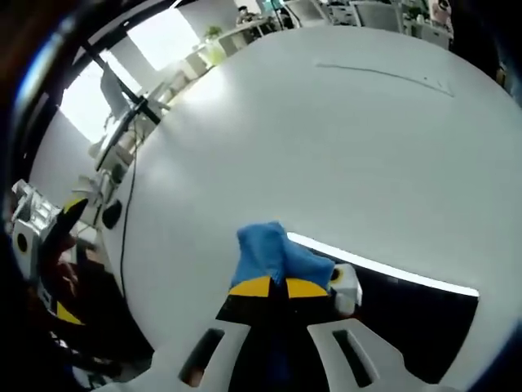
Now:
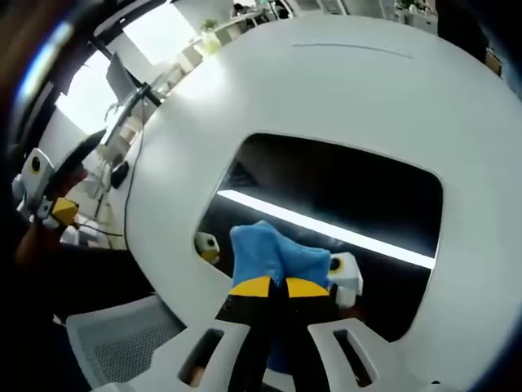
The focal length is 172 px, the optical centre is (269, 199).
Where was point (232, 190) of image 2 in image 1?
hidden
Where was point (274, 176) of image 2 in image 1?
hidden
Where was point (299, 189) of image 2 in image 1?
hidden
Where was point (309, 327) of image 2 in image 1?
on the gripper
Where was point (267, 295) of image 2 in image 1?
on the gripper
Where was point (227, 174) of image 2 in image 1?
hidden
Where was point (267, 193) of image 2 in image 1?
hidden
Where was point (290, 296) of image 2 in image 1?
on the gripper
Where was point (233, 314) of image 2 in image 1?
on the gripper
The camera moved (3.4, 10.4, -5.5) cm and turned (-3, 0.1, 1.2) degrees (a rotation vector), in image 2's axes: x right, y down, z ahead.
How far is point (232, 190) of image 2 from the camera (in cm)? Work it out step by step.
In image 1: hidden, so can't triangulate
Estimated depth ≈ 18.4 cm
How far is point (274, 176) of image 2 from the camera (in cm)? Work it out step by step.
In image 1: hidden, so can't triangulate
Estimated depth ≈ 17.1 cm
